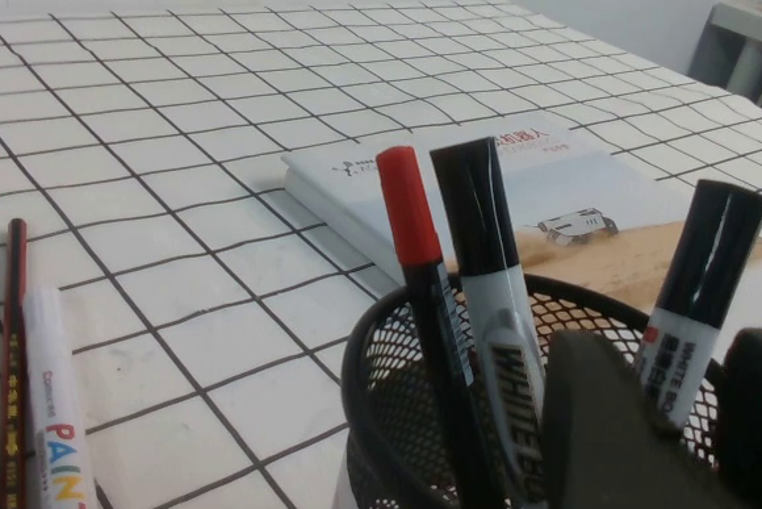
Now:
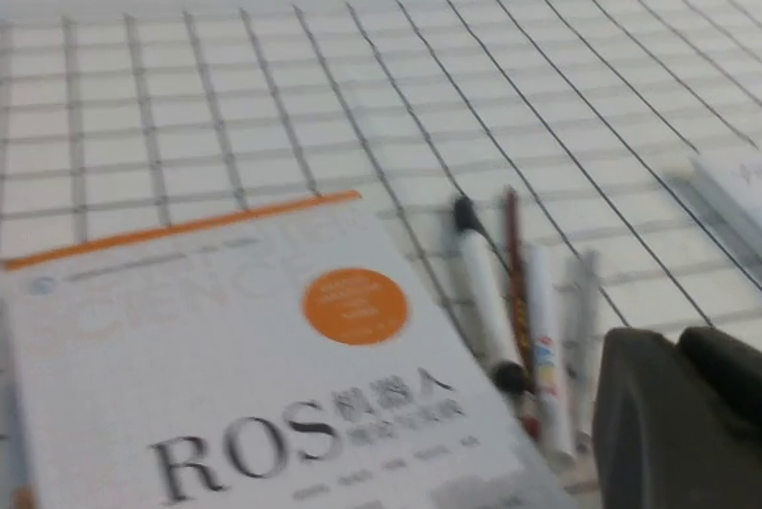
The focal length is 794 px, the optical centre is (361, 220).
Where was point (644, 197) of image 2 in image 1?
[228, 210]
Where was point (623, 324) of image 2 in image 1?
[187, 378]
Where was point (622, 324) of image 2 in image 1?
[185, 379]
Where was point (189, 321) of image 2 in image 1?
out of view
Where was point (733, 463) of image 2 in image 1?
on the gripper
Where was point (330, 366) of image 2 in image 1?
out of view
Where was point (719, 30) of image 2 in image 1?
[323, 46]
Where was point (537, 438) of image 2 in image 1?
out of view
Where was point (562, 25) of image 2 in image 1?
[141, 44]
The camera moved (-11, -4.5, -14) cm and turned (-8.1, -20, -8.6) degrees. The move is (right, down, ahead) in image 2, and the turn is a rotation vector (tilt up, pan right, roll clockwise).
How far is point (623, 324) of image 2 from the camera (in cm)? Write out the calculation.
In image 1: (187, 378)
Lens distortion: small
With the camera's turn undone = (187, 378) rotated by (8.1, 20, 8.6) degrees = (455, 255)
Disparity in x = 455 − 623 = -168 px
Pixels from centre = 455 − 361 = 94 px
Depth = (focal length × move right − pixels from centre × move ahead) / disparity = (794 × (-11) − 94 × (-14)) / (-168) = (-8734 − (-1316)) / (-168) = -7418 / (-168) = 44.2 cm
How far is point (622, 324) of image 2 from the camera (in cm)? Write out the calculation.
In image 1: (185, 379)
Lens distortion: small
With the camera's turn undone = (185, 379) rotated by (8.1, 20, 8.6) degrees = (453, 256)
Disparity in x = 453 − 622 = -169 px
Pixels from centre = 453 − 361 = 92 px
Depth = (focal length × move right − pixels from centre × move ahead) / disparity = (794 × (-11) − 92 × (-14)) / (-169) = (-8734 − (-1288)) / (-169) = -7446 / (-169) = 44.1 cm
